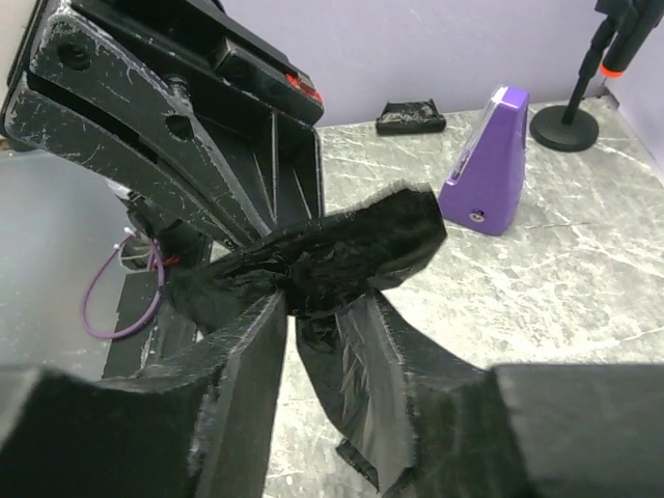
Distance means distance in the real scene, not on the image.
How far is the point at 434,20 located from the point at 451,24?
3.2cm

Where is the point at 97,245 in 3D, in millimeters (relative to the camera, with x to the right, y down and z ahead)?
(-400, -2, 667)

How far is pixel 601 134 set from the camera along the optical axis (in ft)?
2.287

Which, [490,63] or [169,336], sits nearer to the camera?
[169,336]

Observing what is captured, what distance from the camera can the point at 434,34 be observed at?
2.251 ft

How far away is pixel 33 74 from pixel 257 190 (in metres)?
0.074

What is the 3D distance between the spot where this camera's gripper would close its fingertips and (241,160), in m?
0.061

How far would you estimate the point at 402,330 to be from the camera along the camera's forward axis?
0.330ft

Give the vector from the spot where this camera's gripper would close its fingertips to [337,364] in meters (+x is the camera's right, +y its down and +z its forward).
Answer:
(0.005, 0.028, 0.010)

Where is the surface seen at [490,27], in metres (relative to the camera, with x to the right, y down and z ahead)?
(0.254, -0.369, 0.680)

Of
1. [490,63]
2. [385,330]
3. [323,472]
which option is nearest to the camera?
[385,330]

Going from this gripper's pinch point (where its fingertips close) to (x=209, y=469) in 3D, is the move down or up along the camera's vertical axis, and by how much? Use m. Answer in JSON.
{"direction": "down", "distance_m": 0.019}

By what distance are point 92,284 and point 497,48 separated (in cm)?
77.6

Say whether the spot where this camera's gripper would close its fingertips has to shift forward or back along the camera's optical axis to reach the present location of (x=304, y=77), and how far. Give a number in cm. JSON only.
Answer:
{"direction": "forward", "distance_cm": 2.7}

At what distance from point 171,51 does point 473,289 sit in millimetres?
495

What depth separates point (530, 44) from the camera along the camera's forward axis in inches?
27.87

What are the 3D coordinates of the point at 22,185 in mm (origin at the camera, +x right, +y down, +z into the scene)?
(-614, -119, 780)

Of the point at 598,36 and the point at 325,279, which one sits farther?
the point at 598,36

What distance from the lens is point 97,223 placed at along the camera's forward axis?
69.7 cm

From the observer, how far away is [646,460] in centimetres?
2.9

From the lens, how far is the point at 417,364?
0.259ft

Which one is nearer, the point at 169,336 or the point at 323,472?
the point at 323,472

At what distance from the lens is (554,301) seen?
1.738ft

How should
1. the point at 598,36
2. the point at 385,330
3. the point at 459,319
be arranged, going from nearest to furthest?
the point at 385,330 < the point at 459,319 < the point at 598,36

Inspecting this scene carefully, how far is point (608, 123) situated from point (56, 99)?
0.829 meters

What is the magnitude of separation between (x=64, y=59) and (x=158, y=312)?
1.701 feet

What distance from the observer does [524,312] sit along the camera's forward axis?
52.5cm
